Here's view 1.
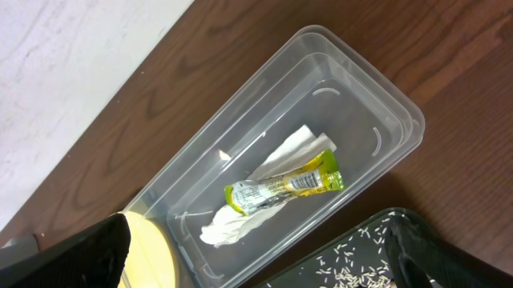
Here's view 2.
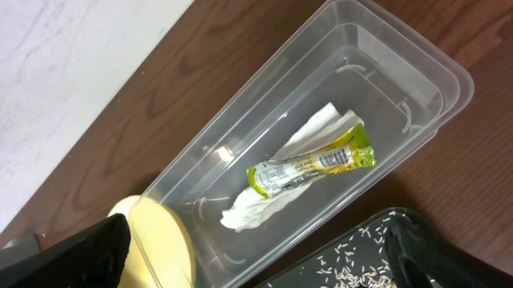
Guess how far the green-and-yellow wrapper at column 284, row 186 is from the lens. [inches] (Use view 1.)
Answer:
10.4
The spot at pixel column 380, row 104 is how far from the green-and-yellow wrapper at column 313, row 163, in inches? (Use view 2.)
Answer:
4.2
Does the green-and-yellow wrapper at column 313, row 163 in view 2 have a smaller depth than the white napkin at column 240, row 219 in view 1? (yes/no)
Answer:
yes
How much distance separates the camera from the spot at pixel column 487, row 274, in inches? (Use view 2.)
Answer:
2.3
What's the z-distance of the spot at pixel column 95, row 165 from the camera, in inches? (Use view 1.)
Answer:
18.5
